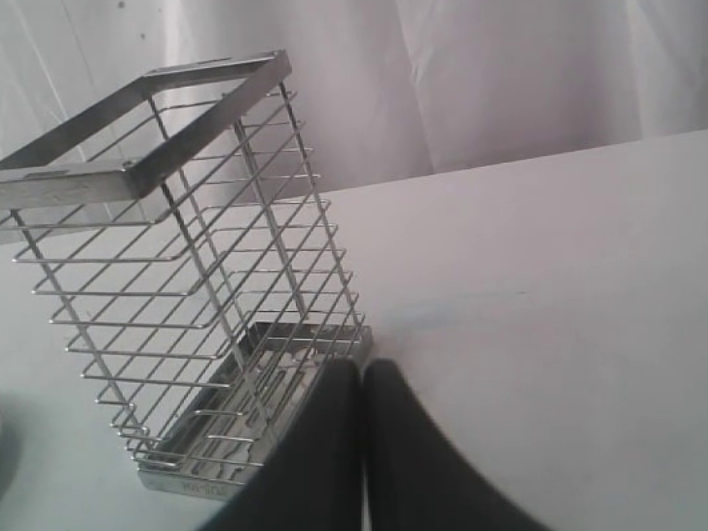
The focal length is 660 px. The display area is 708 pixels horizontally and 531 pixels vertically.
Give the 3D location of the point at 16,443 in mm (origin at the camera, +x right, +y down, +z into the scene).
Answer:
(-234, 123, 466)

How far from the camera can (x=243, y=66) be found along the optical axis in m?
0.38

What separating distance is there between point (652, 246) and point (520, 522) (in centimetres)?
48.2

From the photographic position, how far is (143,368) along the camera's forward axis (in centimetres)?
50.7

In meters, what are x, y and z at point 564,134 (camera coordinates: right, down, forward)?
(0.251, -0.157, 0.782)

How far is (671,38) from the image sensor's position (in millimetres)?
693

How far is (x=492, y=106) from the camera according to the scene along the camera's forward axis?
0.79 metres

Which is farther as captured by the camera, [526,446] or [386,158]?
[386,158]

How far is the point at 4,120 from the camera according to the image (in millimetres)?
931

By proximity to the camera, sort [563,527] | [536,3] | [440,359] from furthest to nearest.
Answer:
[536,3] → [440,359] → [563,527]

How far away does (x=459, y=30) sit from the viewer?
29.43 inches

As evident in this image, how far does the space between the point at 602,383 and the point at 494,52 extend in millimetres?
479

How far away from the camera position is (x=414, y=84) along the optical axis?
2.598 feet

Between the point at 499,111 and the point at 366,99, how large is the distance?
16.4 centimetres

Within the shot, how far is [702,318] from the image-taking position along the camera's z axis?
42.1cm

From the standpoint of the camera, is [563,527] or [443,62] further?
[443,62]

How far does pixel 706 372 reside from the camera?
0.38 meters

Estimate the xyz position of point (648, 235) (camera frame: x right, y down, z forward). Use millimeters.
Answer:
(229, -24, 515)

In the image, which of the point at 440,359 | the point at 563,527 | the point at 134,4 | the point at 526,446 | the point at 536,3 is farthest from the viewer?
the point at 134,4

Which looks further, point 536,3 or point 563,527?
point 536,3

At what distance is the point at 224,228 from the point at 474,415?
17.13 inches

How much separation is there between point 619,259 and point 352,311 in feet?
0.67

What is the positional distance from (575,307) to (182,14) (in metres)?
0.60
